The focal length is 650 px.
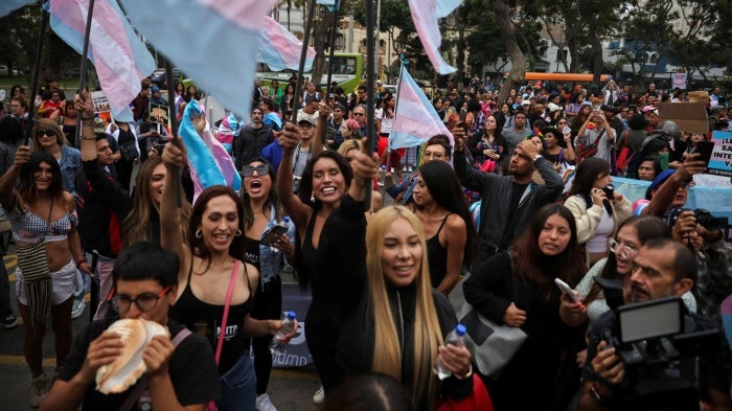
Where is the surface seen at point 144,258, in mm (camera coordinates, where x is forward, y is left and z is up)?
(2207, 756, -182)

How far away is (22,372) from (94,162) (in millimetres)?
1788

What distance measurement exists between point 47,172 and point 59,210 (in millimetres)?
283

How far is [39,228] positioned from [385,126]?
27.7ft

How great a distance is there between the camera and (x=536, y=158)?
194 inches

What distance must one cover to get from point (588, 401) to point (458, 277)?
1635 millimetres

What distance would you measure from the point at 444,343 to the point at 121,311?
46.6 inches

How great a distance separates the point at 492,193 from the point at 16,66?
219 feet

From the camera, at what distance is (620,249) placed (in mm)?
3004

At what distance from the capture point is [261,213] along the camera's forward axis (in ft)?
14.6

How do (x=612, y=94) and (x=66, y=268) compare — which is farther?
(x=612, y=94)

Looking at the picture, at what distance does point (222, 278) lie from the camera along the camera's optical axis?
2973 millimetres

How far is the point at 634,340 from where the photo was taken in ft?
6.40

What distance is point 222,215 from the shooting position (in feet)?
10.0

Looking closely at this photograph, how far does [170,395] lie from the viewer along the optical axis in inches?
80.1

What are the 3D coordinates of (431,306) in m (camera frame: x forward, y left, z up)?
(2.57, -0.26, -0.40)

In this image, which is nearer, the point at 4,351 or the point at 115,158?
the point at 4,351

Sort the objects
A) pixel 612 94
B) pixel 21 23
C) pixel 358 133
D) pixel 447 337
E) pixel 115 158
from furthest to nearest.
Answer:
pixel 21 23, pixel 612 94, pixel 358 133, pixel 115 158, pixel 447 337

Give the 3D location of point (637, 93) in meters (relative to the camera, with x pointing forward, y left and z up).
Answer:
(40.59, -17.07, 7.04)

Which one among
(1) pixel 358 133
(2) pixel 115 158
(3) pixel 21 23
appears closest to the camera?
(2) pixel 115 158

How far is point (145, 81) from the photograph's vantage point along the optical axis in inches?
685

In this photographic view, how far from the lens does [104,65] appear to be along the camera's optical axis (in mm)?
4746

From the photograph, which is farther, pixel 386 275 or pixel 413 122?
pixel 413 122
